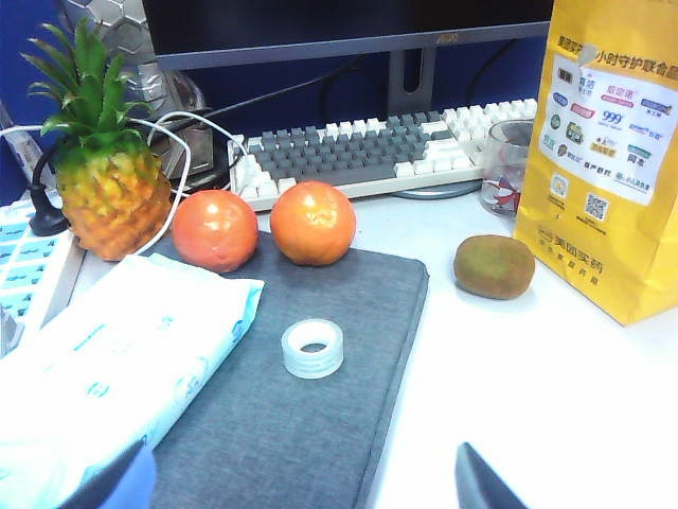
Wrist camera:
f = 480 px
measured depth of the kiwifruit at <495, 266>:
42.7cm
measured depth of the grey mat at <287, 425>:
32.6cm
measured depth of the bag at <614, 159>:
37.3cm
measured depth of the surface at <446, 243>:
52.8cm
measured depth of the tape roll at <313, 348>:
37.5cm
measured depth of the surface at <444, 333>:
42.1cm
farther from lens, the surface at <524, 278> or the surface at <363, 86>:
the surface at <363, 86>
